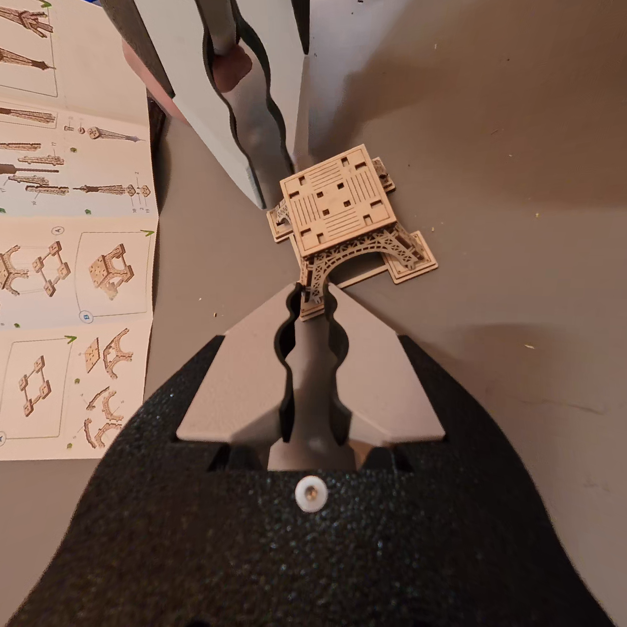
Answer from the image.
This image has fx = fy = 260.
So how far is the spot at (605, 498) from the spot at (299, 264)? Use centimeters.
about 17.8 cm

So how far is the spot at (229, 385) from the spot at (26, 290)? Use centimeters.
about 21.7 cm

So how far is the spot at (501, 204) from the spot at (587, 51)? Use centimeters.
about 11.2 cm

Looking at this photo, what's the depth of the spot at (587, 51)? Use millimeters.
about 157 mm

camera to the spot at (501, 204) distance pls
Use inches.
about 5.8 in

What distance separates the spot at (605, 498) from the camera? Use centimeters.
about 10.7 cm

